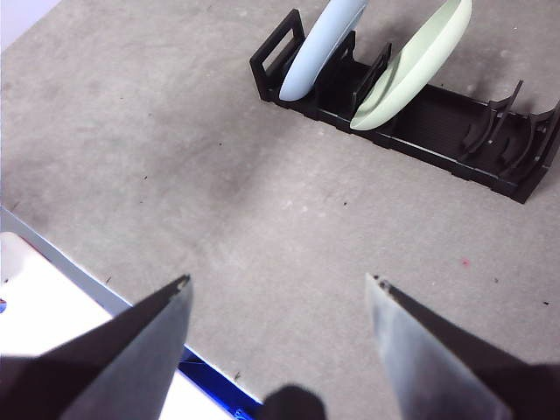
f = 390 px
**Question:** For this image, determine the depth of the point at (425, 14).
**Answer:** The camera is 648 mm from the point at (425, 14).

**Question:** Determine whether the point at (346, 360) is positioned at a distance of less than 190 mm from the camera.
**Answer:** no

**Question:** Is the separation between the point at (414, 252) and the camera under 1000 mm?
**Answer:** yes

**Question:** I'd like the distance from the camera to the point at (226, 251).
**Answer:** 516 mm from the camera.

